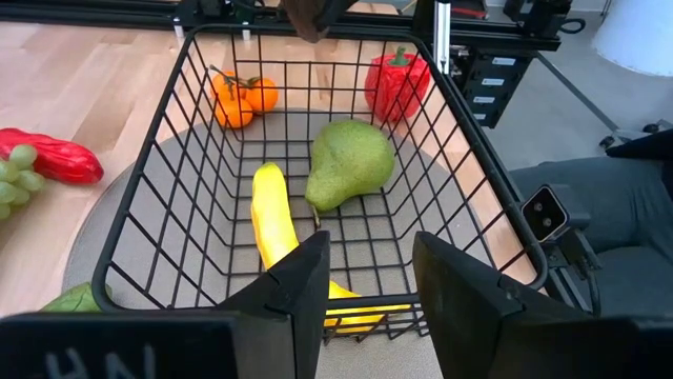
Q1. Where along the depth axis is the spot at pixel (536, 200), counting from the camera? Answer in a sentence.
A1. From the look of it, the spot at pixel (536, 200) is 0.333 metres from the camera.

Q2. Guess how far the red bell pepper located at (396, 78) is from the lens. Answer in a sentence.
A2. The image puts the red bell pepper located at (396, 78) at a depth of 0.404 metres.

Q3. What distance is the spot at pixel (523, 121) from the camera at? Answer in a sentence.
A3. From where the picture was taken, the spot at pixel (523, 121) is about 1.730 metres away.

Q4. Which of these is closer to the viewer: the spot at pixel (544, 299) or the spot at pixel (570, 179)? Answer in a sentence.
A4. When the spot at pixel (544, 299) and the spot at pixel (570, 179) are compared by distance to the camera, the closer is the spot at pixel (544, 299).

Q5. Estimate how far from the lens the spot at pixel (205, 234) is. Answer in a sentence.
A5. The distance from the camera to the spot at pixel (205, 234) comes out to 0.324 metres.

Q6. Looking at this photo, what's the depth of the spot at pixel (576, 82)? Answer in a sentence.
A6. Along the camera's viewing axis, the spot at pixel (576, 82) is 2.060 metres out.

